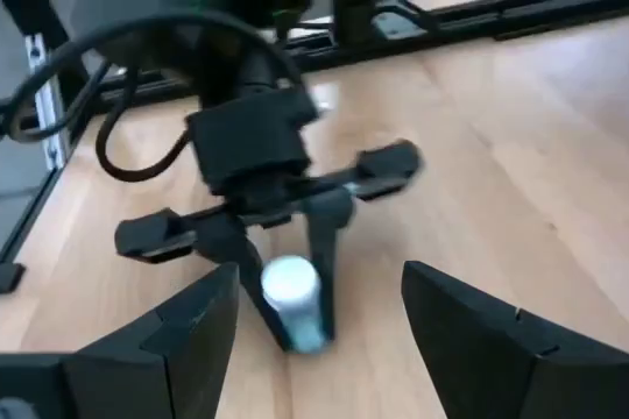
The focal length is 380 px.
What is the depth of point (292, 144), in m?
0.187
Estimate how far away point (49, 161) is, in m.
0.421
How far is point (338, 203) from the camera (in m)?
0.216
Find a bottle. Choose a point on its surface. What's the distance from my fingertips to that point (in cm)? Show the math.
Where the fingertips would meet: pixel (319, 276), depth ≈ 10.9 cm
Bottle: pixel (294, 296), depth ≈ 18.3 cm
Ahead = object depth - fingertip depth = 18.3 - 10.9 = 7.4 cm
Right of the fingertips ≈ -0.5 cm
Down from the fingertips ≈ 2.2 cm
Total distance = √(ahead² + right² + down²) = √(7.4² + (-0.5)² + 2.2²) = 7.7 cm
